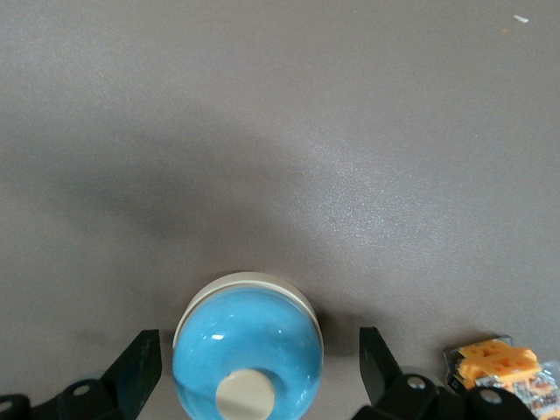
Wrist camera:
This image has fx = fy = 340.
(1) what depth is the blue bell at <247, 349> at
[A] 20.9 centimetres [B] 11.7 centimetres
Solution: B
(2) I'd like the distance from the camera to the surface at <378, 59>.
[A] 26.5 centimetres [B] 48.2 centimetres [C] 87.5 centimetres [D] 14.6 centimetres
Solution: D
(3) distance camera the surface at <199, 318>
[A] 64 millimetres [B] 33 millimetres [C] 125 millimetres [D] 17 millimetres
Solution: C
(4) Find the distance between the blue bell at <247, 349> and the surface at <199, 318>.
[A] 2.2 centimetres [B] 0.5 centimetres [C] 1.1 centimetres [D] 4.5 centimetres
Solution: A
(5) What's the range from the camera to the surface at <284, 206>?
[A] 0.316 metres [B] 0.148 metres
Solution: B
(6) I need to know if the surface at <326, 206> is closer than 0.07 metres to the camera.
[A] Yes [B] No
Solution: B
